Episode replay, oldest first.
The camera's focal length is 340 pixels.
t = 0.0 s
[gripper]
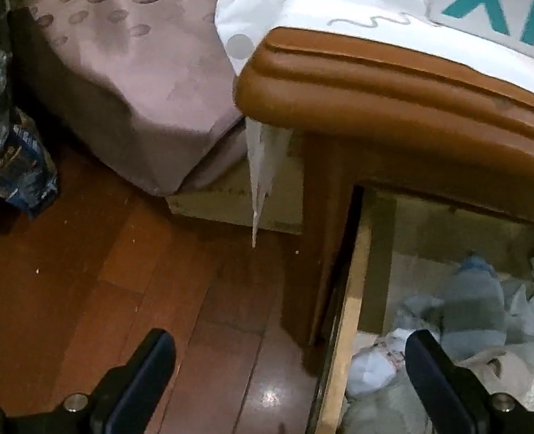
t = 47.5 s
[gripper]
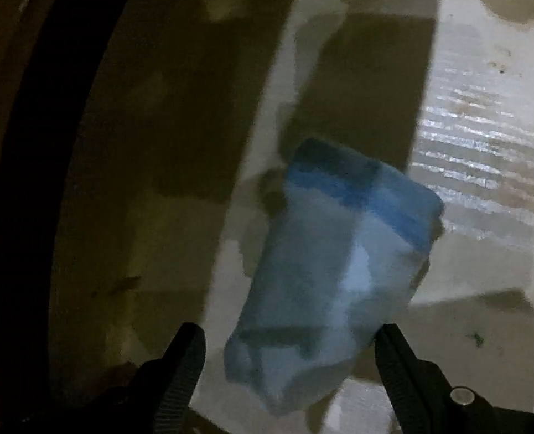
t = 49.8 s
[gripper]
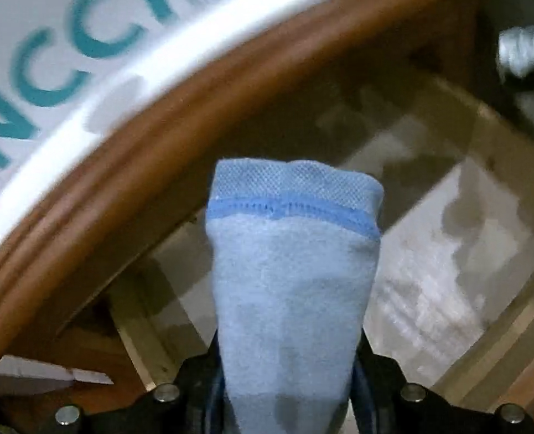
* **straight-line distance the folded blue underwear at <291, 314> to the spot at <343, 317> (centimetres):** 1.5
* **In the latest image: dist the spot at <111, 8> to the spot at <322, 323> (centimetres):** 14.0
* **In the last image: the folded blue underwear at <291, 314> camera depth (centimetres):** 8.8
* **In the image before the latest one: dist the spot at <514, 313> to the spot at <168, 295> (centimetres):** 18.5
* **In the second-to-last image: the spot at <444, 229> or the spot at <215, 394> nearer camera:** spot at <444, 229>
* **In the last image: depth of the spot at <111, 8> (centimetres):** 10.9
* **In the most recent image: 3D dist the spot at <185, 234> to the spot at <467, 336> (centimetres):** 28.6
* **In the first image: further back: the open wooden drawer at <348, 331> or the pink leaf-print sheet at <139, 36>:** pink leaf-print sheet
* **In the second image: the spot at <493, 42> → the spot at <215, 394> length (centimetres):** 24.0
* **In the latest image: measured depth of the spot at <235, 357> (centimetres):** 8.9
